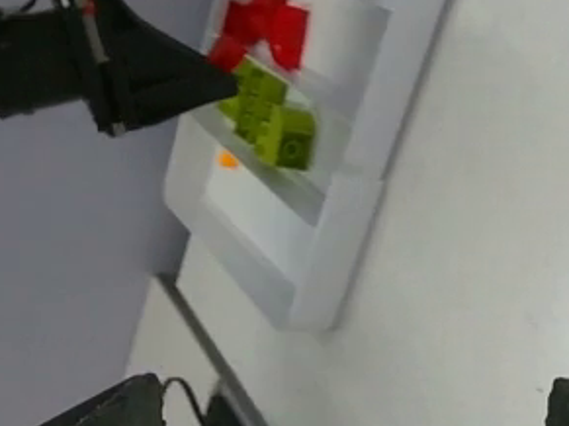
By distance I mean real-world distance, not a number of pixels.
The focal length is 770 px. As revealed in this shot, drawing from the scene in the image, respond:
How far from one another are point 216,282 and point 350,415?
0.816 feet

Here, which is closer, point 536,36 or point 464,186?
point 536,36

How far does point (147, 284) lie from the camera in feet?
2.91

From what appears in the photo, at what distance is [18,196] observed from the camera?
0.78m

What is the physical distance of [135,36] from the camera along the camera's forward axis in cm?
50.6

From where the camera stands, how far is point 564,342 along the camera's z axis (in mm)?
406

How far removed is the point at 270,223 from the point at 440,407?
0.25 m

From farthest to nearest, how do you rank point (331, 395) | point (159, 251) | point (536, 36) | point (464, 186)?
point (159, 251) > point (331, 395) > point (464, 186) > point (536, 36)

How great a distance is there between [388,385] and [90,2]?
0.31m

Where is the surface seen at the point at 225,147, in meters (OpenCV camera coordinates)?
(-0.049, -0.055, 0.689)

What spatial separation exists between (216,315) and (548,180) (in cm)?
41.8

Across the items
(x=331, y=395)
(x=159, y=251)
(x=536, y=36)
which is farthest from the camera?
(x=159, y=251)

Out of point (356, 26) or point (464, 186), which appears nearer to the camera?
point (464, 186)

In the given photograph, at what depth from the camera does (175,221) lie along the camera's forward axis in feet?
2.83

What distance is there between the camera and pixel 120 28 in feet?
1.64

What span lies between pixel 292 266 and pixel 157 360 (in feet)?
0.93

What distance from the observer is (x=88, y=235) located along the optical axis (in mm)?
831

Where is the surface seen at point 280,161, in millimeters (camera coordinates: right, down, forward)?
(-2, -40, 626)

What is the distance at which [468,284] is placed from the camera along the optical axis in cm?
47.3

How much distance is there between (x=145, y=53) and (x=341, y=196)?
0.16 metres

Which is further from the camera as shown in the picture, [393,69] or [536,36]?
[393,69]

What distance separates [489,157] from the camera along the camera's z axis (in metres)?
0.47

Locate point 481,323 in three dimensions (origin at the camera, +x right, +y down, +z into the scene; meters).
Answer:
(0.122, 0.068, 0.459)
